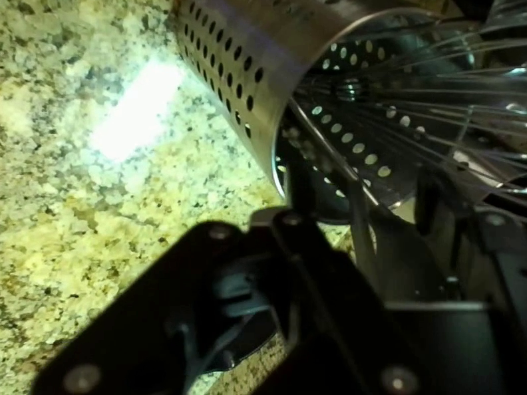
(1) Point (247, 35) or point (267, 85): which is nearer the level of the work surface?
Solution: Point (247, 35)
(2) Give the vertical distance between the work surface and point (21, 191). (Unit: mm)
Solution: Approximately 0 millimetres
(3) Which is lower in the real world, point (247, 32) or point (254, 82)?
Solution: Point (247, 32)
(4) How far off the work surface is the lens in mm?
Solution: Approximately 352 millimetres
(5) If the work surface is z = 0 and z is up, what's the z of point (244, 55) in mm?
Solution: Approximately 130 millimetres
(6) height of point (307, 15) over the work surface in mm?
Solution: Approximately 152 millimetres
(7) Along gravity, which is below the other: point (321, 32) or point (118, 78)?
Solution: Point (118, 78)
